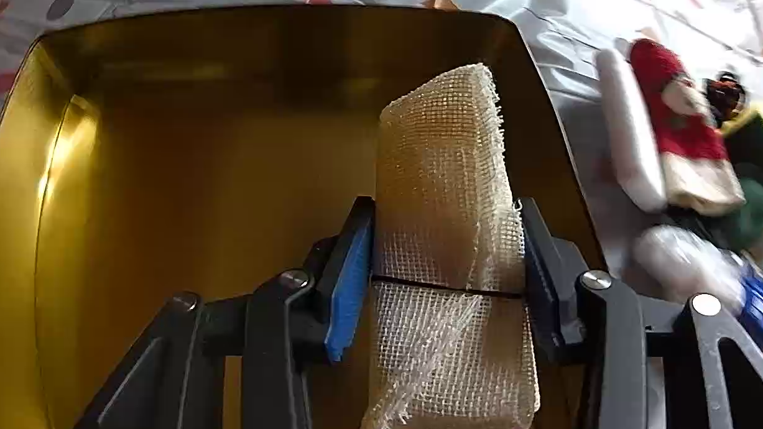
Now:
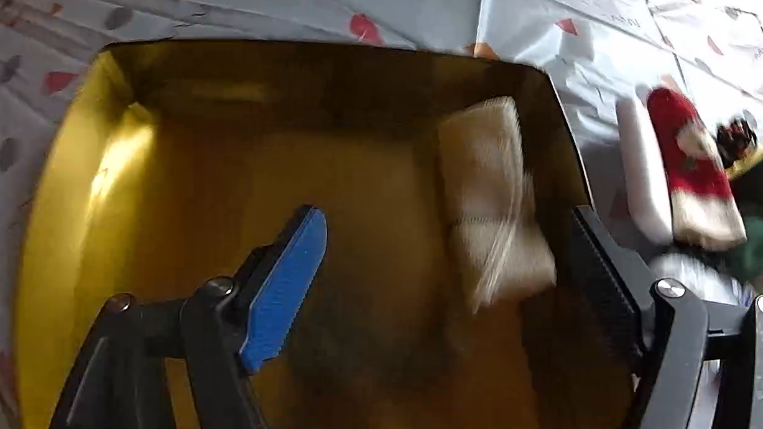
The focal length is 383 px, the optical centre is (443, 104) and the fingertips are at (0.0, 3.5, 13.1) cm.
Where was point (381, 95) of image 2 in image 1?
[332, 61]
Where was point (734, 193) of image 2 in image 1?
[728, 152]
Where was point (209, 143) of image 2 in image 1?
[154, 133]
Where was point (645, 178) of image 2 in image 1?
[632, 137]
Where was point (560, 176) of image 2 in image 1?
[536, 139]
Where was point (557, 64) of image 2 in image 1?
[527, 17]
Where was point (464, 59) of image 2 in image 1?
[422, 13]
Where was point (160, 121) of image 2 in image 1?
[102, 113]
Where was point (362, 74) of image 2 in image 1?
[308, 38]
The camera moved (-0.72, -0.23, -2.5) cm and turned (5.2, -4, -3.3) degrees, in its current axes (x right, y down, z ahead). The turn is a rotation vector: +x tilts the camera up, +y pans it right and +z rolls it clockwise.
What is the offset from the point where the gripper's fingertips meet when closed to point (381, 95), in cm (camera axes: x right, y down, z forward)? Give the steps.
Match in image 1: (332, 61)
Lens distortion: too large to triangulate
Depth by eye ≈ 21.8 cm
Right of the camera = (x − centre x) × depth / focal length = (381 − 443) × 21.8 / 383 = -3.5 cm
Down from the camera = (y − centre y) × depth / focal length = (95 − 104) × 21.8 / 383 = -0.5 cm
From the fingertips = (right, down, depth) − fingertips = (-3.5, -0.5, 21.8) − (0.0, 3.5, 13.1) = (-3.5, -4.0, 8.7) cm
Between the fingers? no
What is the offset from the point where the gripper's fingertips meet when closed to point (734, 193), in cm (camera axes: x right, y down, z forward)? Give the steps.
Match in image 1: (728, 152)
Lens distortion: too large to triangulate
Depth by eye ≈ 23.9 cm
Right of the camera ≈ 23.6 cm
Down from the camera ≈ 7.2 cm
From the fingertips = (right, down, depth) − fingertips = (23.6, 7.2, 23.9) − (0.0, 3.5, 13.1) = (23.6, 3.7, 10.8) cm
Between the fingers? no
